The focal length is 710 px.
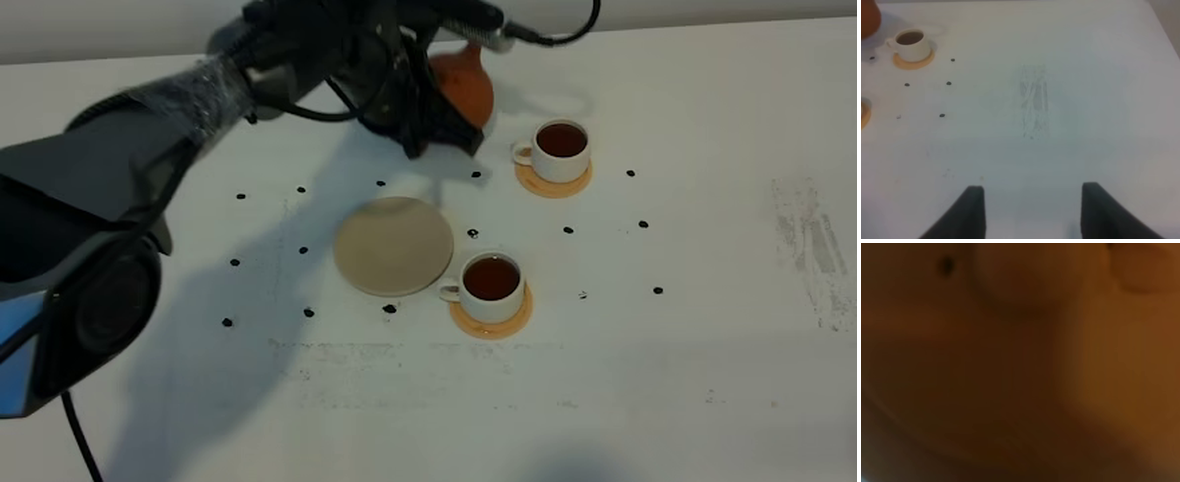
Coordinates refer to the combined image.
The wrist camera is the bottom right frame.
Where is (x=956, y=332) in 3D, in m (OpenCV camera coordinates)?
(-0.009, -0.004, 0.094)

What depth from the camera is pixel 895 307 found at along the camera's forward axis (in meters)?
0.095

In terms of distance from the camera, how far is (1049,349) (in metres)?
0.093

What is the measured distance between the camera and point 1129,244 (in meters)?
0.093

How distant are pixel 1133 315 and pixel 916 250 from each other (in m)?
0.030

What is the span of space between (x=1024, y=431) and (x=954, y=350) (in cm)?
1.4

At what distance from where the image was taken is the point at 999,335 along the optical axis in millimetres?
94

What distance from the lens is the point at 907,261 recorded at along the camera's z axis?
0.094 m

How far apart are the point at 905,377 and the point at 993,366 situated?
0.012 meters

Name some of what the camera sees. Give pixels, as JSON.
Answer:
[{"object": "teapot", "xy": [1032, 298]}]

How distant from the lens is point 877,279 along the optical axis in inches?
3.74

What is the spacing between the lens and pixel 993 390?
0.094m

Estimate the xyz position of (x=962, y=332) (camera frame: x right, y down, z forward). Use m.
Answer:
(-0.008, -0.004, 0.094)

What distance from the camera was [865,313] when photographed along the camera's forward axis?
3.77 inches
